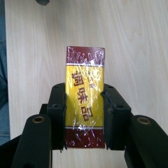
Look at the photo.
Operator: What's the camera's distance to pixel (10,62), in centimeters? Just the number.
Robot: 27.5
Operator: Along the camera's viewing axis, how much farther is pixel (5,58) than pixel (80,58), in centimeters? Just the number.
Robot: 28.9
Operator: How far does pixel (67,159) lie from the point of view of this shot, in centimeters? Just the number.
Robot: 25.0
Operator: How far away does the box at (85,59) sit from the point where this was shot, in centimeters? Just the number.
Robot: 9.6
